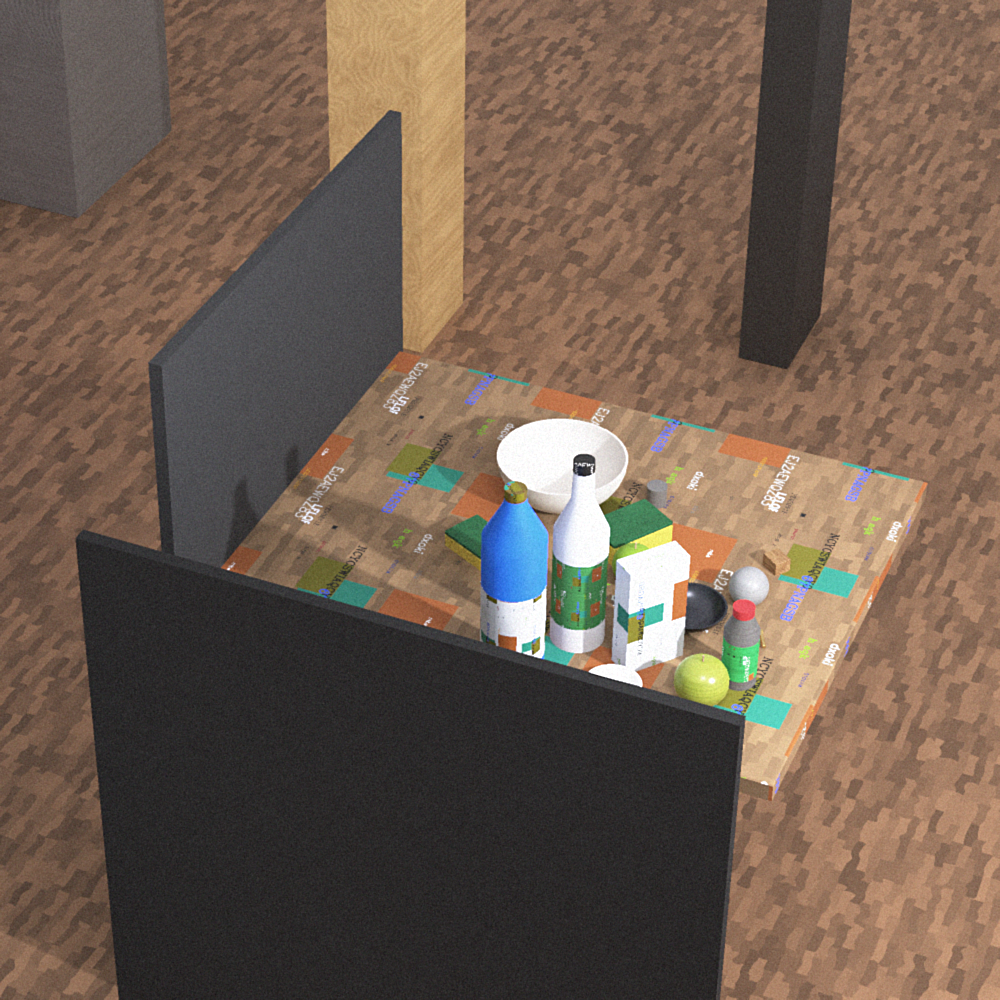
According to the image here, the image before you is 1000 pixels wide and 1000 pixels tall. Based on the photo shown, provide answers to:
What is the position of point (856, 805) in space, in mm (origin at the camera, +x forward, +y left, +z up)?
(4810, -618, -529)

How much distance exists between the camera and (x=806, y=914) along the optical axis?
15.076 feet

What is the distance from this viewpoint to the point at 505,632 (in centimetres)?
370.5

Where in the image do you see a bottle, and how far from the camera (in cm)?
[579, 565], 374.3 cm

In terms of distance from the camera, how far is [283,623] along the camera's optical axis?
3497mm

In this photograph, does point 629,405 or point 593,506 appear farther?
point 629,405

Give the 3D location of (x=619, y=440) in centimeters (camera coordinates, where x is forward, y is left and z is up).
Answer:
(412.2, -17.7, 8.8)

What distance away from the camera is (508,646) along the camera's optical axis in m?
3.719

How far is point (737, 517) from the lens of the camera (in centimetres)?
409.2

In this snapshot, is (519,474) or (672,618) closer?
(672,618)

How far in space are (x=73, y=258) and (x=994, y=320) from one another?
2046 mm

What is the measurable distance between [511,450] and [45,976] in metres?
1.166

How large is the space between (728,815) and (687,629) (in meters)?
0.509

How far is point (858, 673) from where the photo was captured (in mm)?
5096

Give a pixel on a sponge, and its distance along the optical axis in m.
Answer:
[638, 527], 4.002 m

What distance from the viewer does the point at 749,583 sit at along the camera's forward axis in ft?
12.749

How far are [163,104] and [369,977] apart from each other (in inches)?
129.04

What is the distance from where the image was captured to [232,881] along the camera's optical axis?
3815mm

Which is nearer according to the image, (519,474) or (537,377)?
(519,474)
